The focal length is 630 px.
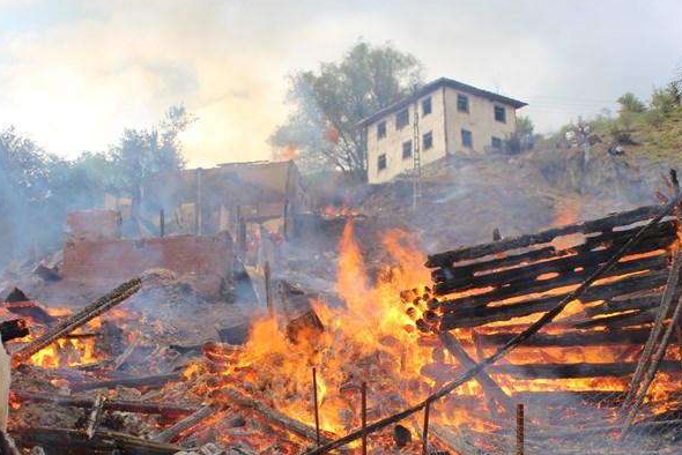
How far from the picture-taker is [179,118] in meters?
54.9

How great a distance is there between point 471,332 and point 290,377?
460 centimetres

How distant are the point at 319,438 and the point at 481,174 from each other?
2851cm

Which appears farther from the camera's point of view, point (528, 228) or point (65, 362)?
point (528, 228)

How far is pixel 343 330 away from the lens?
16241 millimetres

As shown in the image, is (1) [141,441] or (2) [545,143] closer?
(1) [141,441]

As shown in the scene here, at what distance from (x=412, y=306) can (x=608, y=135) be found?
2866cm

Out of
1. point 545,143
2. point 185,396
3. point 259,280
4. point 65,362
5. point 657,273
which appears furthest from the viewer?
point 545,143

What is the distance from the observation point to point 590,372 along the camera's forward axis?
10.0 meters

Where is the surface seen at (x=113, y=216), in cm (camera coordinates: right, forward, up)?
(-1149, 3364, 48)

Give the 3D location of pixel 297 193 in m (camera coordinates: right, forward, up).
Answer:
(-2.62, 40.08, 2.06)

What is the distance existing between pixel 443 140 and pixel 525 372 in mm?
31752

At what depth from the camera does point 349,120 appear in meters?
52.6

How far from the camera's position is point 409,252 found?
29034mm

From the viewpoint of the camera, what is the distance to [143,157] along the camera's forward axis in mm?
53590

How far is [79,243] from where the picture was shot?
26559 millimetres

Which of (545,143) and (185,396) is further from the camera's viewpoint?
(545,143)

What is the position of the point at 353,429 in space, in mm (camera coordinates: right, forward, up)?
(245, 12297, -4009)

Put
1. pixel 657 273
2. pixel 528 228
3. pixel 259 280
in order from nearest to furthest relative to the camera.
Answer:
pixel 657 273 < pixel 259 280 < pixel 528 228

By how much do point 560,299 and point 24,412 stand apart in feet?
30.8

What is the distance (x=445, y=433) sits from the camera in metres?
10.1

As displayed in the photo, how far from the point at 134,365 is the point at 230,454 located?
23.1 ft

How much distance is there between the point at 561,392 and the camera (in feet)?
34.8
